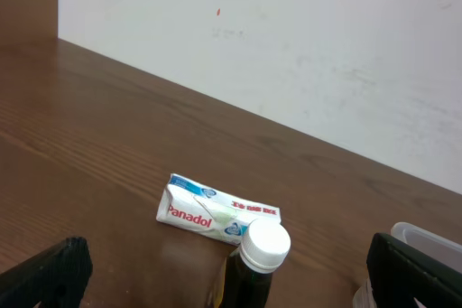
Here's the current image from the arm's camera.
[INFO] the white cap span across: 28mm
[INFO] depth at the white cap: 182mm
